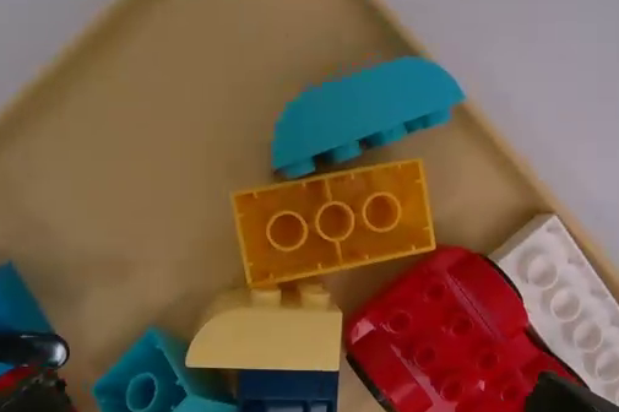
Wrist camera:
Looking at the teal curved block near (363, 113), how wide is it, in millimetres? It measures about 25 mm.
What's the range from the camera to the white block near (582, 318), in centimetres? Maybe 18.1 cm.
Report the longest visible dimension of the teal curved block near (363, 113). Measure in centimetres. I make the teal curved block near (363, 113) about 6.3 cm.
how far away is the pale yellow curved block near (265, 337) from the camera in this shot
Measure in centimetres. It's about 15.3 cm away.
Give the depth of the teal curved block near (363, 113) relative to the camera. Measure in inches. Looks like 6.0 in.
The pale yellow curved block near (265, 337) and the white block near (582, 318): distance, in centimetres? ~12.3 cm
